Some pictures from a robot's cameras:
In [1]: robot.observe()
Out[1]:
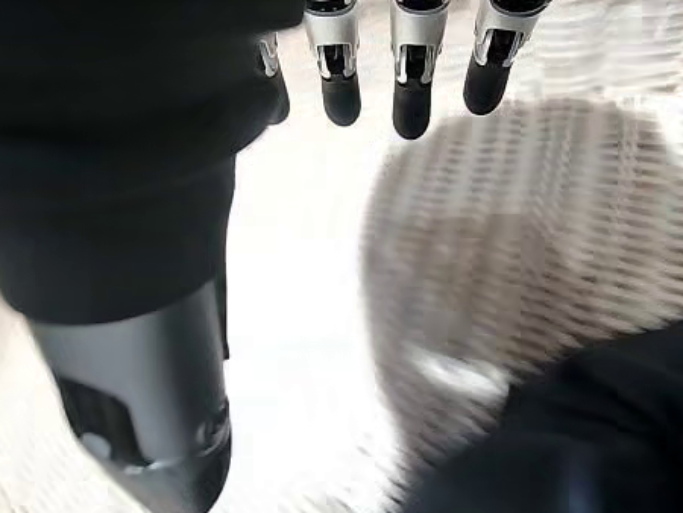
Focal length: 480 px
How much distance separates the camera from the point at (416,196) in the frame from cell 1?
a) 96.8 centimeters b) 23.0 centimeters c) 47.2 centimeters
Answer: b) 23.0 centimeters
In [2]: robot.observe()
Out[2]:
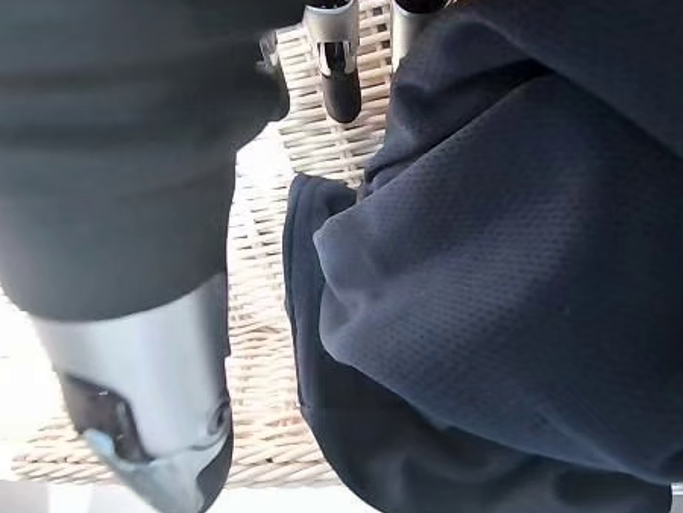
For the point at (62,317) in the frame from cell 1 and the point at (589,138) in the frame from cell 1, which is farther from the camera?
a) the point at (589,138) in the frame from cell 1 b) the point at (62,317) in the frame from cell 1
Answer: a) the point at (589,138) in the frame from cell 1
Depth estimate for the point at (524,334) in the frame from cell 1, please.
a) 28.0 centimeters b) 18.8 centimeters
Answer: b) 18.8 centimeters
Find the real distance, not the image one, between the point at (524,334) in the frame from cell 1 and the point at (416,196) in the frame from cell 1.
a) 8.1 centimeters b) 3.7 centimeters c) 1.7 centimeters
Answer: a) 8.1 centimeters
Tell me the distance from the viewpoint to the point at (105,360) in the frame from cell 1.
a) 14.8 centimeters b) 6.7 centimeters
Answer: b) 6.7 centimeters
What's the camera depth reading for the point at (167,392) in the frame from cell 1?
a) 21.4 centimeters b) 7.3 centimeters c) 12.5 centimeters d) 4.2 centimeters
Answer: b) 7.3 centimeters
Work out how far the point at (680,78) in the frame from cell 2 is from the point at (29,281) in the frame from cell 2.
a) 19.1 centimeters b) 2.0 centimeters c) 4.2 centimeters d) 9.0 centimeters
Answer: d) 9.0 centimeters
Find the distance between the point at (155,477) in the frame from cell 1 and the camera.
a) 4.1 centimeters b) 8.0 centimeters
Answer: b) 8.0 centimeters
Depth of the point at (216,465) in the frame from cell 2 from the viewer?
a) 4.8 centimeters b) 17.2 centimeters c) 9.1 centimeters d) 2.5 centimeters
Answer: c) 9.1 centimeters
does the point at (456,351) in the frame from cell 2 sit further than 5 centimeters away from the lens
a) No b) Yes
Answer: b) Yes
